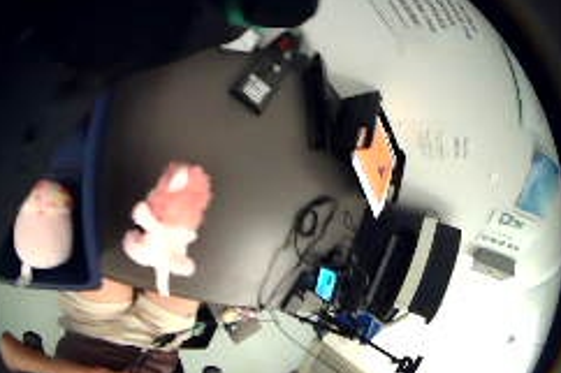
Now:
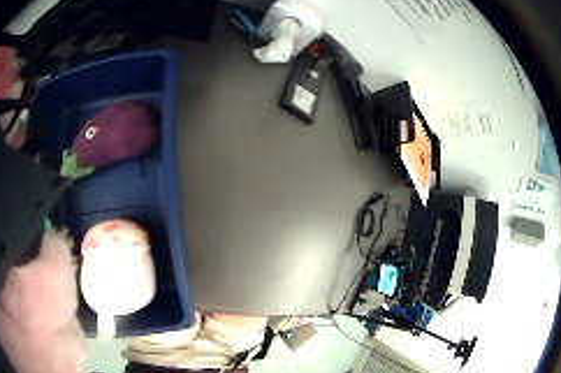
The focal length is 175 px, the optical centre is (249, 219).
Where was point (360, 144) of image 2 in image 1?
[313, 144]
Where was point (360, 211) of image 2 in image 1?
[301, 210]
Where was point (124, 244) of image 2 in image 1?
[48, 200]
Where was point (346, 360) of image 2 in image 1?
[292, 359]
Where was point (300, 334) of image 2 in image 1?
[244, 328]
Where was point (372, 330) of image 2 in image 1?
[320, 333]
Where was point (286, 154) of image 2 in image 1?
[226, 139]
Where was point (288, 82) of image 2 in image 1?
[247, 71]
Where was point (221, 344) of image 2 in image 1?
[148, 322]
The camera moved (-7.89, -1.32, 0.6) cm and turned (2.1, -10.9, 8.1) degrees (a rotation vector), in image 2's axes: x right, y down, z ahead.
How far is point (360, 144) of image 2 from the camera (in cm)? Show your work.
In image 1: (313, 144)
Lens distortion: too large to triangulate
Depth by eye ≈ 40.4 cm
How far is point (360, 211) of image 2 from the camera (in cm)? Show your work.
In image 1: (301, 210)
Lens distortion: too large to triangulate
Depth by eye ≈ 43.8 cm
